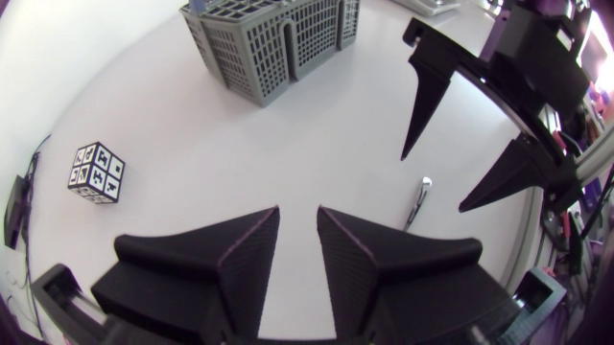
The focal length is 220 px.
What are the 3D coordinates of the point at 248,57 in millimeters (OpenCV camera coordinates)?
(-47, -95, 190)

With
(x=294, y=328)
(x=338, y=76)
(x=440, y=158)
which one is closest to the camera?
(x=294, y=328)

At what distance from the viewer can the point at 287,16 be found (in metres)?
0.187

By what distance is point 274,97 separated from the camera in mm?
262

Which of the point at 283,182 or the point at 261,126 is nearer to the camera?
the point at 283,182

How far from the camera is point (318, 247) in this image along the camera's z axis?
0.182 meters

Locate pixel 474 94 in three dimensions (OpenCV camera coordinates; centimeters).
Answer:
(29.1, -10.2, 26.1)

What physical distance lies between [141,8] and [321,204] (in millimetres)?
671

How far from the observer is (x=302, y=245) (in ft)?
0.603

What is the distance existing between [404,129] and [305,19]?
0.172 meters

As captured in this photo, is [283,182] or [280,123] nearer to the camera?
[283,182]

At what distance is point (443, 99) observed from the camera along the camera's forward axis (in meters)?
0.256

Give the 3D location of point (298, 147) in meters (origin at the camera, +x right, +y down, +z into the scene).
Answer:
(0.001, -0.010, 0.231)

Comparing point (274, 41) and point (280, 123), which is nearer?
point (274, 41)

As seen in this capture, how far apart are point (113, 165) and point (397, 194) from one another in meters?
0.346

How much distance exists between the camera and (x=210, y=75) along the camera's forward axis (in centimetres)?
30.2

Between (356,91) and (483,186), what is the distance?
191mm

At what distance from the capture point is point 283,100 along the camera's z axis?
0.868 feet

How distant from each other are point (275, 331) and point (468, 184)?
0.256 meters

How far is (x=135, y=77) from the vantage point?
0.337 meters

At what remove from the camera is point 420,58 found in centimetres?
11.3

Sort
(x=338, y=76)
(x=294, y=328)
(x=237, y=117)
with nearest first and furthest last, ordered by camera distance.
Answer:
1. (x=294, y=328)
2. (x=237, y=117)
3. (x=338, y=76)

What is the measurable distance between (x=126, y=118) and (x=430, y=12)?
664 millimetres
